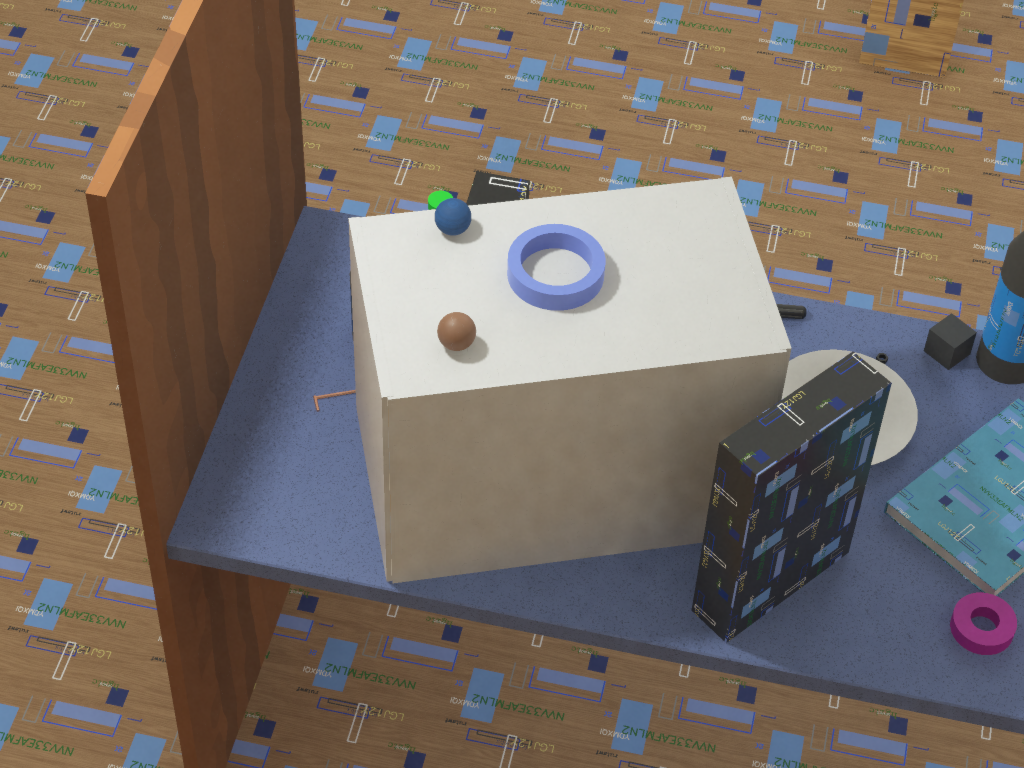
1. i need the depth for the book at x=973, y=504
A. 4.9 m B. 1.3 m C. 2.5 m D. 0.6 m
C.
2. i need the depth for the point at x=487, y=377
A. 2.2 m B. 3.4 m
A.
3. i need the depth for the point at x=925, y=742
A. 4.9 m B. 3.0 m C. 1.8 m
B.
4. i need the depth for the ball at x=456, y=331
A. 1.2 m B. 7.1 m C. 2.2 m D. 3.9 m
C.
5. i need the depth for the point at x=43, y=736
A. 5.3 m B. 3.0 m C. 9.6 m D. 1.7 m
B.
